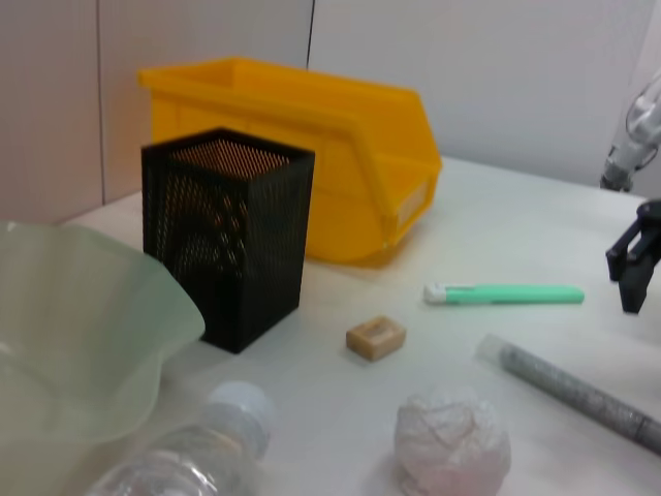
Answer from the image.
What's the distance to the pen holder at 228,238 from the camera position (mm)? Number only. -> 339
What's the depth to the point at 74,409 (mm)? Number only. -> 312
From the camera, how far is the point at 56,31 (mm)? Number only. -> 451
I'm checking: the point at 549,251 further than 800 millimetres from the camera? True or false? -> False
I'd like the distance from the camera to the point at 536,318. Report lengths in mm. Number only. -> 443
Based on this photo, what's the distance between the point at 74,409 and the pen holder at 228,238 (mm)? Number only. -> 114
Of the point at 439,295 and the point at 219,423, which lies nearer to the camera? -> point at 219,423
